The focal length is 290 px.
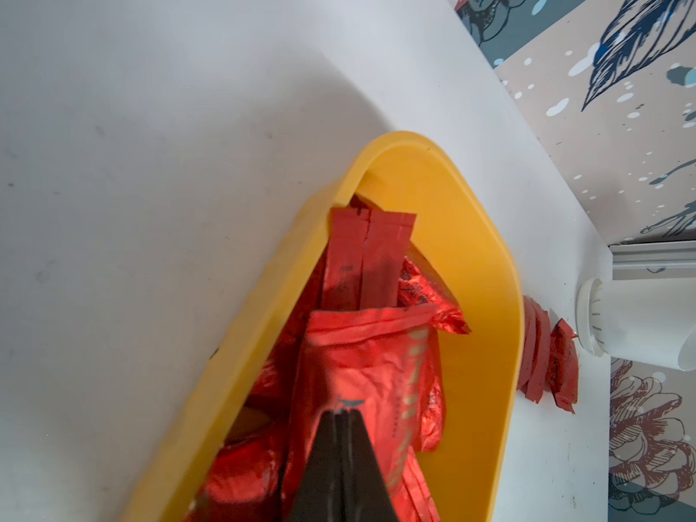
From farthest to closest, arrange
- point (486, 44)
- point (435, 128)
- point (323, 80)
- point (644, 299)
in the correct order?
point (644, 299) > point (486, 44) > point (435, 128) > point (323, 80)

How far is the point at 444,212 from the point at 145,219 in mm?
150

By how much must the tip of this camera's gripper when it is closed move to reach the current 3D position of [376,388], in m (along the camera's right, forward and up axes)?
(0.012, 0.008, 0.007)

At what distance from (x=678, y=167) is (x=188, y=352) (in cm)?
71.7

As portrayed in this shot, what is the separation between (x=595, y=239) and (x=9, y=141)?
0.746 metres

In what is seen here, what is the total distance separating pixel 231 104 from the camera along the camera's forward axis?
14.7 cm

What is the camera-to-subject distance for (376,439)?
0.106 meters

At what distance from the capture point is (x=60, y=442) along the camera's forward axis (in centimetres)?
10.4

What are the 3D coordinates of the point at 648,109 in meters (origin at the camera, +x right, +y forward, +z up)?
(0.406, 0.400, 0.192)

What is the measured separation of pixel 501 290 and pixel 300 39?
0.192 m

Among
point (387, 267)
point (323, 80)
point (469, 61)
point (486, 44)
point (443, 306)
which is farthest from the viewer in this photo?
point (486, 44)

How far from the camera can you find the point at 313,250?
9.5 cm

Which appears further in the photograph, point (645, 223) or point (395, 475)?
point (645, 223)

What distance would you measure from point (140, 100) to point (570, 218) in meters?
0.570

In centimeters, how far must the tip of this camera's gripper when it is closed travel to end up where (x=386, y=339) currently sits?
2.9

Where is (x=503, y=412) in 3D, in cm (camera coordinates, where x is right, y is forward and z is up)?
(9.2, 17.7, -8.4)

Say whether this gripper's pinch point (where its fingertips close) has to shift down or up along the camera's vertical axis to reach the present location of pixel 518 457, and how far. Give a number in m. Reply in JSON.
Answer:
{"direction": "down", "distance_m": 0.150}

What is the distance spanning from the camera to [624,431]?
601 millimetres

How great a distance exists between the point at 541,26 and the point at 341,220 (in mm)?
393

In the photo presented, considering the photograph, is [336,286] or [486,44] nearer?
[336,286]

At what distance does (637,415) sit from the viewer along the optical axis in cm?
59.5

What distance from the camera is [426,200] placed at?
0.167 metres

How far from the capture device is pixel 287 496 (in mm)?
110

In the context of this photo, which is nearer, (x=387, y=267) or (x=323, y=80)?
(x=387, y=267)

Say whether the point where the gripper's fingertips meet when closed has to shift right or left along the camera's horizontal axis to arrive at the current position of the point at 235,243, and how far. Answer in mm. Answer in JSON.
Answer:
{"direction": "left", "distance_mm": 55}

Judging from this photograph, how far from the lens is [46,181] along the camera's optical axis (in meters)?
0.104

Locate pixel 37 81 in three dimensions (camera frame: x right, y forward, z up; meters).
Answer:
(-0.114, 0.103, 0.061)
